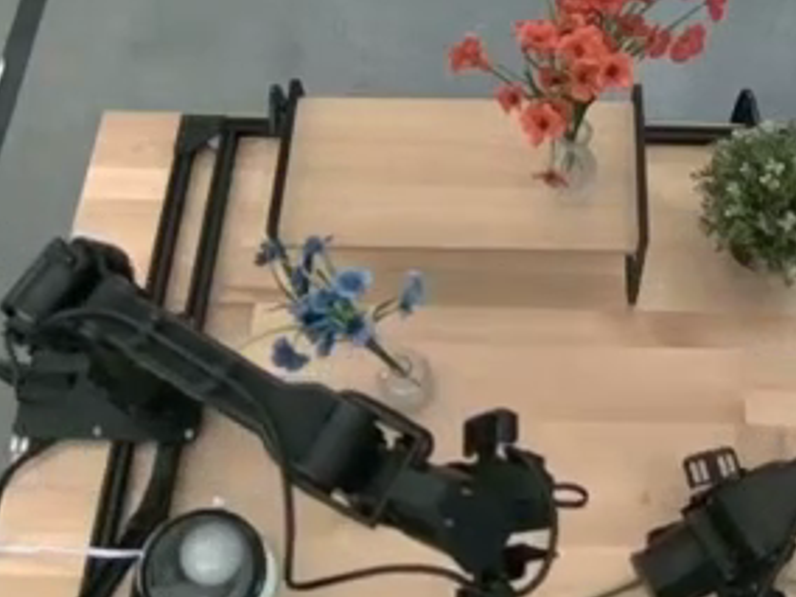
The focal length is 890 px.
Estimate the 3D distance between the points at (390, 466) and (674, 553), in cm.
28.7
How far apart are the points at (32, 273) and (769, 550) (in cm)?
61.1
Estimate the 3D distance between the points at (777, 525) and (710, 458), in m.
0.21
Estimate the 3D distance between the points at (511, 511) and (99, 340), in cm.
32.4
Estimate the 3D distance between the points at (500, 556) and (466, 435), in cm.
11.4
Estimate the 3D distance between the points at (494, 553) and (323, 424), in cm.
19.3
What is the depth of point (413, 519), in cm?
62.6
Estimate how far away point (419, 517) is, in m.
0.62
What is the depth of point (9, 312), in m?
0.68
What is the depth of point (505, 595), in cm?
70.1
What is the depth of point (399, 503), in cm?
64.0
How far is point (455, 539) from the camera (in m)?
0.61
